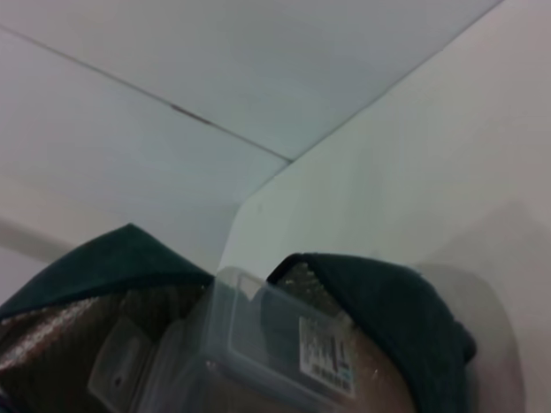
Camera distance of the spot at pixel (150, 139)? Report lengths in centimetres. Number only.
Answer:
60.5
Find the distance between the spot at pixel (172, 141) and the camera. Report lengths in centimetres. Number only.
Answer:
60.0
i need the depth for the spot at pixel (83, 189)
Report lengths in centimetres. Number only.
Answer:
77.7
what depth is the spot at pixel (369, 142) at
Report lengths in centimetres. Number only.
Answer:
45.1
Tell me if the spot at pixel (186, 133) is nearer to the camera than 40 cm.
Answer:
No.
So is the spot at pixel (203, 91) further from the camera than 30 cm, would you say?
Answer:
Yes.
